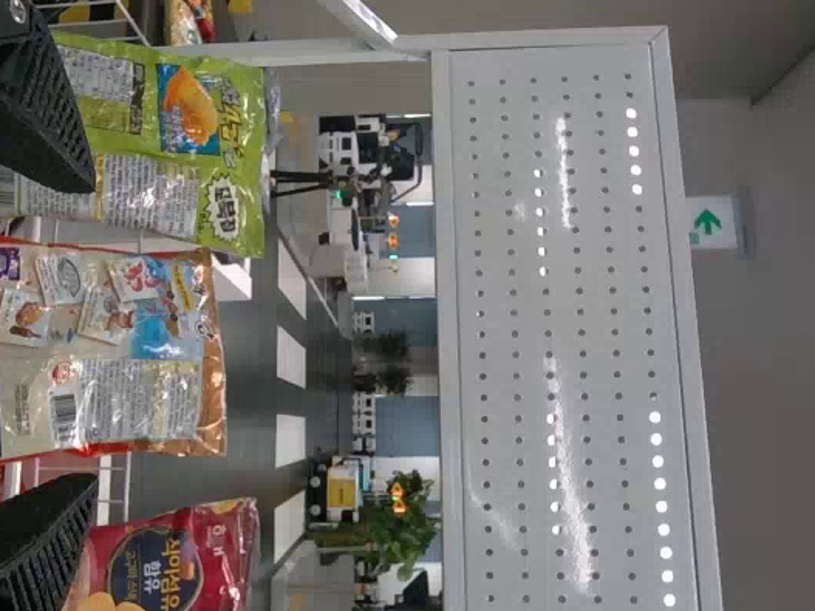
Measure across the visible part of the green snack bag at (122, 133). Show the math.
Physical size: about 13.9 cm
Edges: (113, 223), (131, 45)
Apparent size = sqrt((131 - 113)^2 + (223 - 45)^2) = 179 px
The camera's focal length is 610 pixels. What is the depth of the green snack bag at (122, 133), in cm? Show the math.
Distance from the camera = focal length * physical size / apparent size = 610 * 13.9 / 179 = 47.4 cm
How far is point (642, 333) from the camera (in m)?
0.452
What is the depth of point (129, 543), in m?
0.415
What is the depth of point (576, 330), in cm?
45.6
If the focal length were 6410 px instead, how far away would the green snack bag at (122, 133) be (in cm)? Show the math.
Distance from the camera = focal length * physical size / apparent size = 6410 * 13.9 / 179 = 497.8 cm
